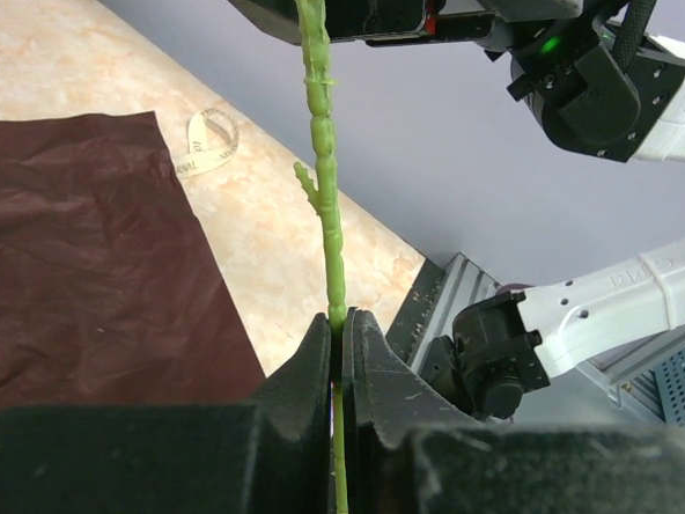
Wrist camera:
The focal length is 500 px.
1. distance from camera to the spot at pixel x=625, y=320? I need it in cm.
39.3 cm
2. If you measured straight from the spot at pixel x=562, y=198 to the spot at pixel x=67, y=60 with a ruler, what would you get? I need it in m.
0.659 m
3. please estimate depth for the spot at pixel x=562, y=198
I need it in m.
0.685 m
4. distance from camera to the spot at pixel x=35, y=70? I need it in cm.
55.8 cm
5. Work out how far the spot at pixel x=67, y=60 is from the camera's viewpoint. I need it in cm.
59.8 cm
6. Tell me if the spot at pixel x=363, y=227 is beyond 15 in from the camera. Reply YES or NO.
YES
